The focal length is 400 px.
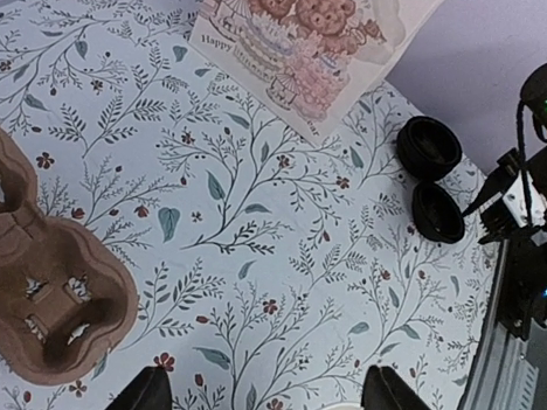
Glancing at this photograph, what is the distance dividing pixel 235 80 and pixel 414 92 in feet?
1.190

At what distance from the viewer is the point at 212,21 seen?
16.69 inches

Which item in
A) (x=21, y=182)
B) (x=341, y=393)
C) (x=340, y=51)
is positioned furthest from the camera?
(x=340, y=51)

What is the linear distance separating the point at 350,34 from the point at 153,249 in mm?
267

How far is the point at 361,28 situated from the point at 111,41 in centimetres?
28.1

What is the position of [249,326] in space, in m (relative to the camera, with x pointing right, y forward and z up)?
(-0.020, 0.322, -0.101)

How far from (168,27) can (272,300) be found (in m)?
0.356

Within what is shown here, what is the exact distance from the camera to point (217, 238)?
350 mm

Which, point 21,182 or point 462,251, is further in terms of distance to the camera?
point 462,251

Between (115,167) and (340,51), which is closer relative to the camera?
(115,167)

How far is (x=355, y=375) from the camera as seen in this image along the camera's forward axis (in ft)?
1.111

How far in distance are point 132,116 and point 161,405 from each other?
1.105ft

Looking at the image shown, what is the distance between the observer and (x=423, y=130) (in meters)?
0.523

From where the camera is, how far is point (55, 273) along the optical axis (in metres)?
0.268

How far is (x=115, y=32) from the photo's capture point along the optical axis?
41.9 cm

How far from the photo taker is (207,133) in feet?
1.323

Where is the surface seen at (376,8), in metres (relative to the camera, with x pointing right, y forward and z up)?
(0.095, 0.324, 0.178)

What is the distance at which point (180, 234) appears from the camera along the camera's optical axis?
33.7 centimetres

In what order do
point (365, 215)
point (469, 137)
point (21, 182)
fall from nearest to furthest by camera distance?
point (21, 182) → point (365, 215) → point (469, 137)

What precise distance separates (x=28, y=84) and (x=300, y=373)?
37.7 centimetres

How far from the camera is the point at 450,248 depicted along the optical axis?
0.482 metres

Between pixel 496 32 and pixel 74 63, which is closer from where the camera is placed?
pixel 74 63

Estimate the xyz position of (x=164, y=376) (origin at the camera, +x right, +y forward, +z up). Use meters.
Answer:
(-0.027, 0.092, -0.043)
